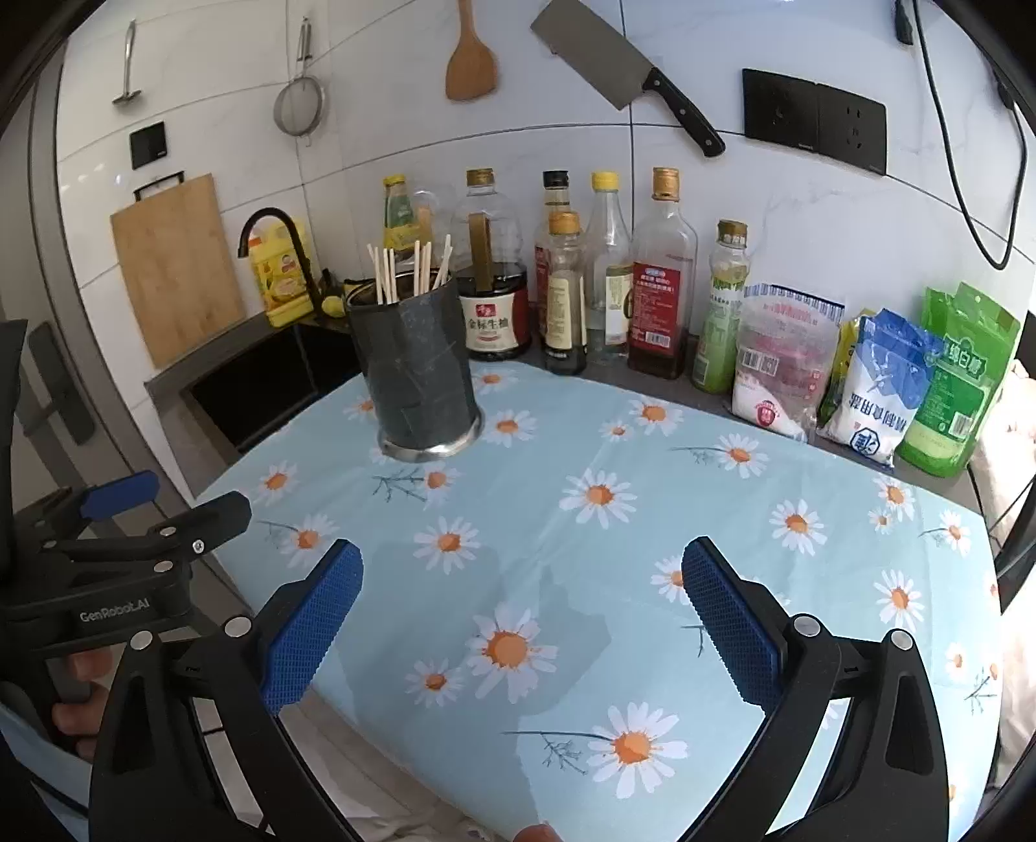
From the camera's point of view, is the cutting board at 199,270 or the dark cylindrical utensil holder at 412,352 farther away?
cutting board
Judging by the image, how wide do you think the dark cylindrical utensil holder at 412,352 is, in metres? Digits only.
0.099
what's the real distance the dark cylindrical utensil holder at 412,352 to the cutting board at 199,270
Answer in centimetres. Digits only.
70.8
